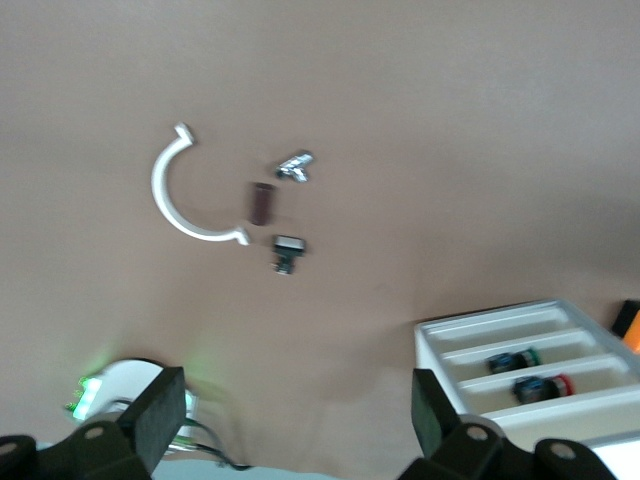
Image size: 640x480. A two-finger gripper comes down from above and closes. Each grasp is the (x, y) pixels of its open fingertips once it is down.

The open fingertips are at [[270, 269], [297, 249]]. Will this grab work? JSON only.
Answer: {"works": false, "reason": "finger_hits_object"}

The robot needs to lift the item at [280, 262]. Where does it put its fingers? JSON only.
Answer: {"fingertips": [[262, 249], [315, 249]]}

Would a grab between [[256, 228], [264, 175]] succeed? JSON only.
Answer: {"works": true}

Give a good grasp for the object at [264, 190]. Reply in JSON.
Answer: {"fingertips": [[246, 200], [276, 205]]}

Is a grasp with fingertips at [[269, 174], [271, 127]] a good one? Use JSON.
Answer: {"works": false, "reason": "slips"}

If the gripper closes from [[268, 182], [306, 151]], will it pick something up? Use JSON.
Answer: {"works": false, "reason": "blocked"}

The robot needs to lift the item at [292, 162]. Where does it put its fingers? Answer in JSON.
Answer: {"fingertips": [[292, 187], [298, 141]]}

